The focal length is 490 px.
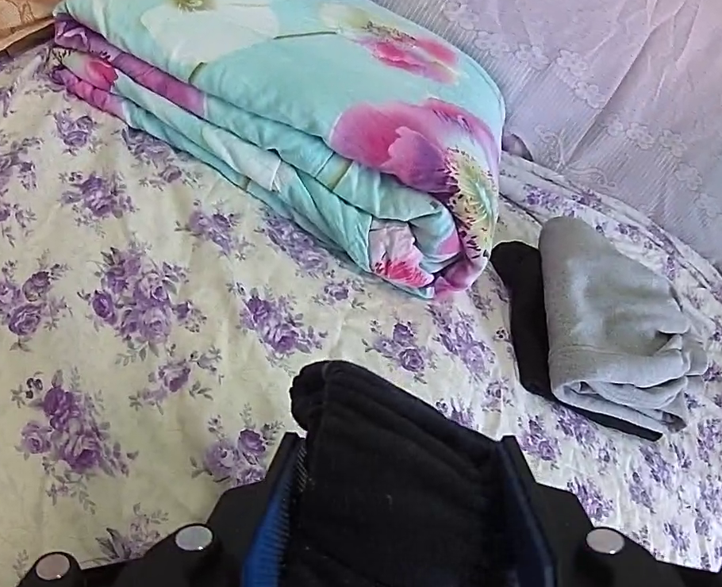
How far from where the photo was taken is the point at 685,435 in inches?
23.44

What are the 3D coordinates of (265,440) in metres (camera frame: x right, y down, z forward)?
(-0.054, 0.080, 0.259)

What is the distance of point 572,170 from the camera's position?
0.743 m

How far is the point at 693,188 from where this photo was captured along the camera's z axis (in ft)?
2.199

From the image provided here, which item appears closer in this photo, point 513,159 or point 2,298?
point 2,298

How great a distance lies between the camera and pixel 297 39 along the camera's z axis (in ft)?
1.378

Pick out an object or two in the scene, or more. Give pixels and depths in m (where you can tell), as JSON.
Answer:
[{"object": "folded turquoise floral quilt", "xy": [310, 114], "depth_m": 0.359}, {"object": "floral bed sheet", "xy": [8, 297], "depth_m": 0.219}, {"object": "lace curtain", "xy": [643, 2]}, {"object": "dark navy pants", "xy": [405, 550]}]

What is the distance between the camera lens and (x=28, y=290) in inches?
9.07

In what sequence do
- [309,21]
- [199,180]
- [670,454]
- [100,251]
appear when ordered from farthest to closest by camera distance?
[670,454], [309,21], [199,180], [100,251]

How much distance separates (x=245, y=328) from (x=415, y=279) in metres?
0.155

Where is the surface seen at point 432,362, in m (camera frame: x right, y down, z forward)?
(0.054, 0.053, 0.367)

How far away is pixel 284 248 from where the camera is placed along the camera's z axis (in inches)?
14.62

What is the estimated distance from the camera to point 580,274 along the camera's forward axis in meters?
0.492

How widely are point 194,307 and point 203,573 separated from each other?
0.782 ft

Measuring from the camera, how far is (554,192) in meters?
0.710

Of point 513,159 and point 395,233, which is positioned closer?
point 395,233

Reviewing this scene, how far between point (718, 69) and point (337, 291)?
71.2 cm

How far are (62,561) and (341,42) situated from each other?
1.612ft
